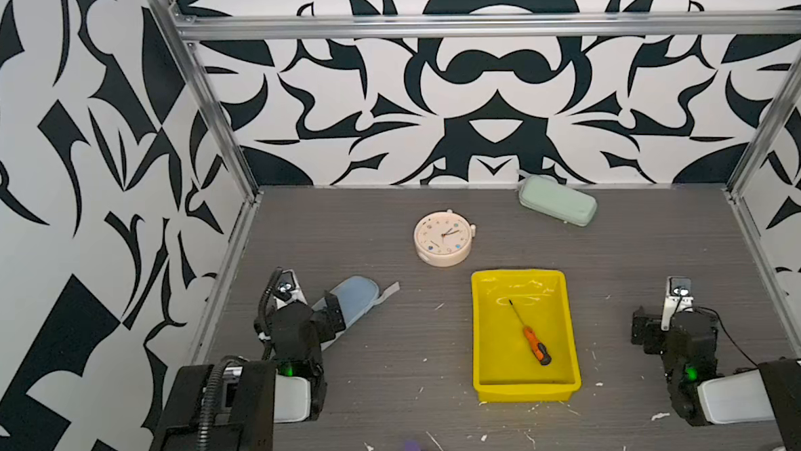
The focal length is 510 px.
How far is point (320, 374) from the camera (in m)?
0.750
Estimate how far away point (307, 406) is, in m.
0.690
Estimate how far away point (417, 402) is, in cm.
90.6
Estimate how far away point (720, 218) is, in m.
1.219
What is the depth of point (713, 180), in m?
1.273
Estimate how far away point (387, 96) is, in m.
1.101
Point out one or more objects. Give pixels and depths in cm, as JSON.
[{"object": "pink round alarm clock", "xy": [443, 239], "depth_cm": 110.7}, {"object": "green glasses case", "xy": [574, 207], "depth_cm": 116.8}]
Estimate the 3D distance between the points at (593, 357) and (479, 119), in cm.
56.7
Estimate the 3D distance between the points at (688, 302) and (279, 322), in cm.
64.1
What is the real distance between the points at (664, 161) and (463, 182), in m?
0.489
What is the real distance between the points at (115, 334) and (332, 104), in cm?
59.3
